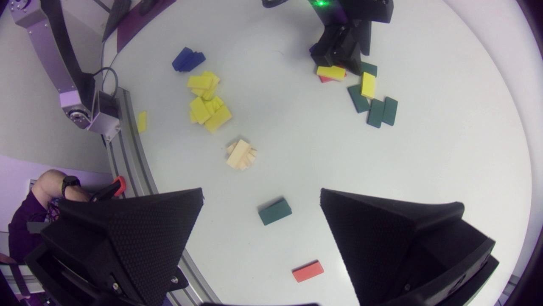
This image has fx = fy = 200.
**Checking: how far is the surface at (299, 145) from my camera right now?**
About 11in from the camera.

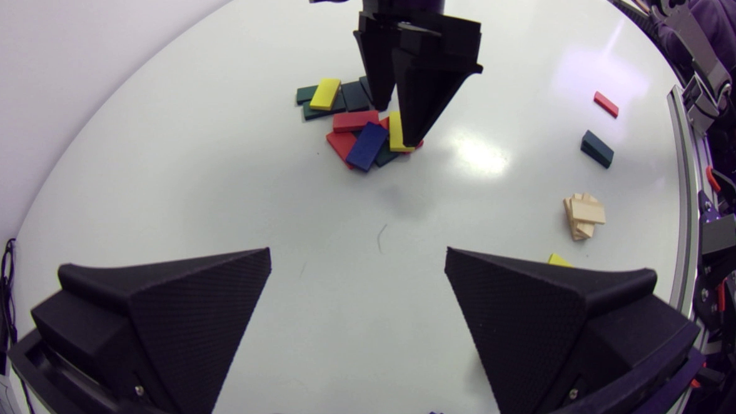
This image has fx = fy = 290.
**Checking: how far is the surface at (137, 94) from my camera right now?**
About 13in from the camera.

